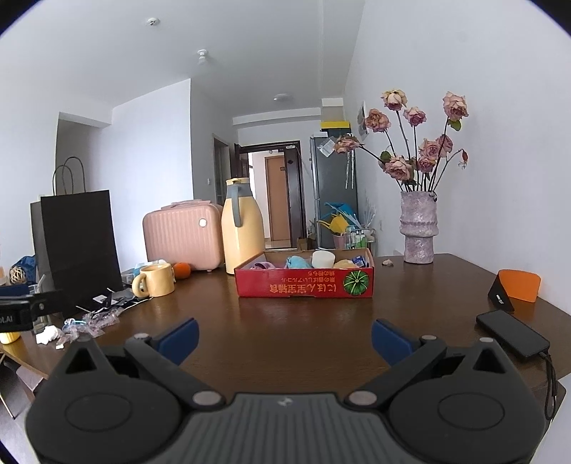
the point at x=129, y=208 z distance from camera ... 124.0 inches.
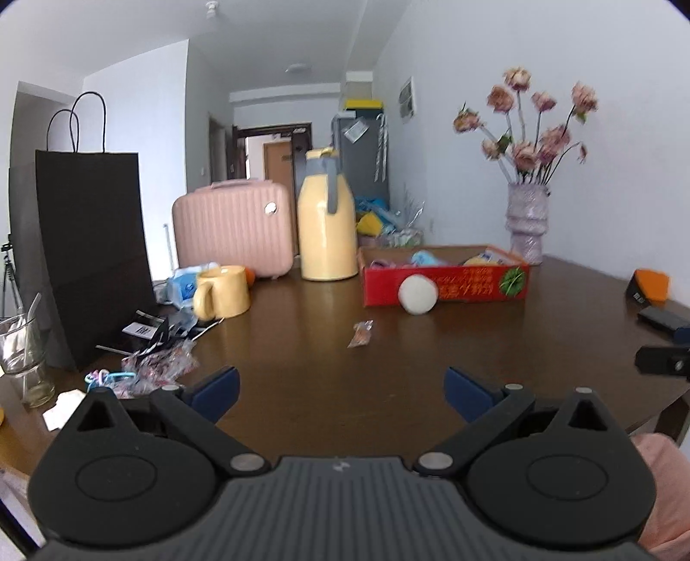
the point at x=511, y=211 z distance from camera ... 33.4 inches.
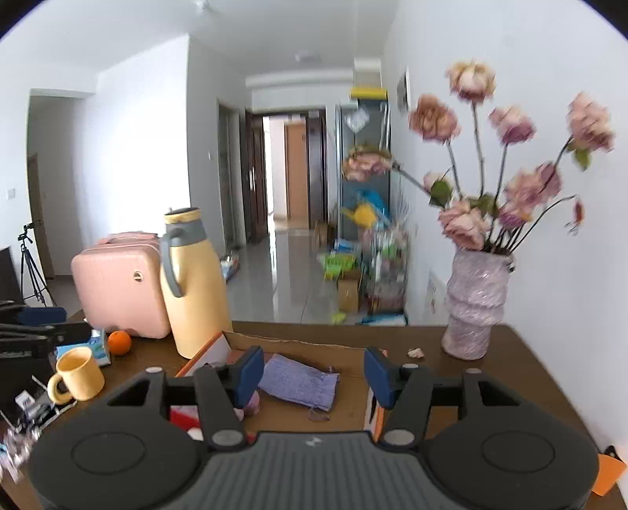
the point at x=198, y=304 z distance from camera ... 21.6 inches.
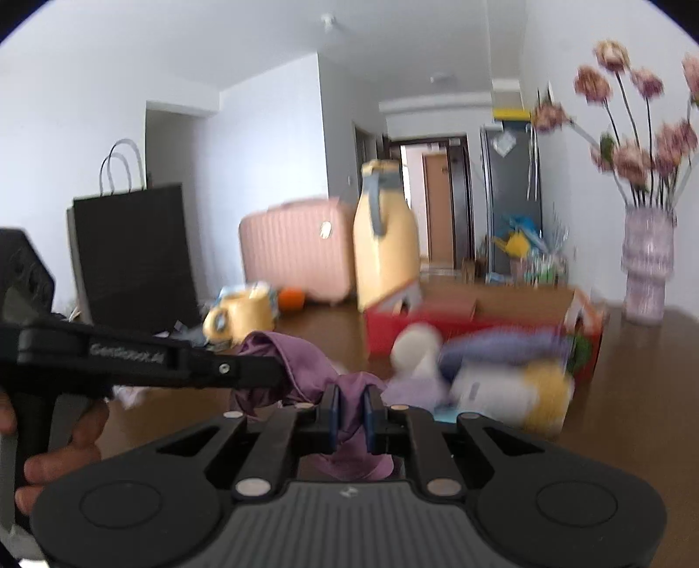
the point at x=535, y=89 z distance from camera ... 78.2 inches.
